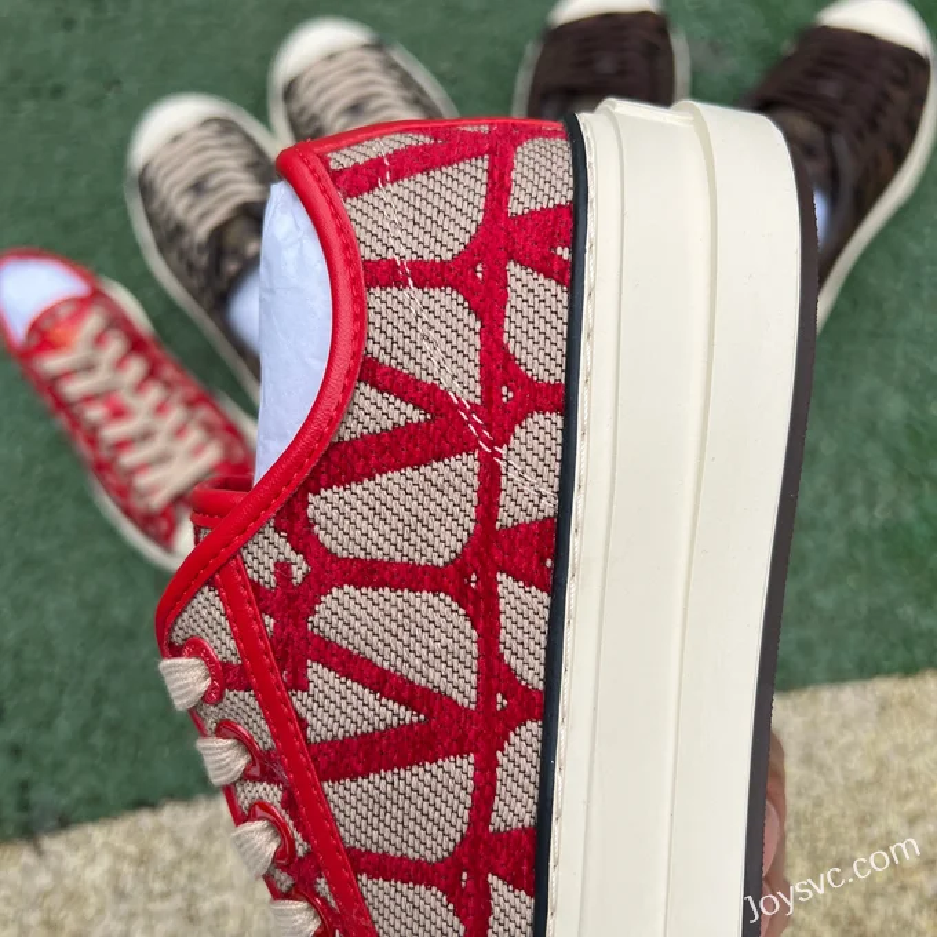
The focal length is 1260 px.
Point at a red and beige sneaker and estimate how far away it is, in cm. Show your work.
Position in the image: (516, 536)
Edges: (426, 929), (619, 102)
Size in the image = √((619 − 426)² + (929 − 102)²) = 849 px
True size ≈ 17.3 cm
Distance from the camera = focal length × true size / size in the image = 1260 × 17.3 / 849 = 25.7 cm
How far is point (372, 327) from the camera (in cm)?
25.0
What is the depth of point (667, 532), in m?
0.26
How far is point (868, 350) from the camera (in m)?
0.36
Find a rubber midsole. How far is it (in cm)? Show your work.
Position in the image: (671, 516)
Edges: (644, 936), (699, 109)
Size in the image = √((699 − 644)² + (936 − 109)²) = 829 px
True size ≈ 17.2 cm
Distance from the camera = focal length × true size / size in the image = 1260 × 17.2 / 829 = 26.1 cm
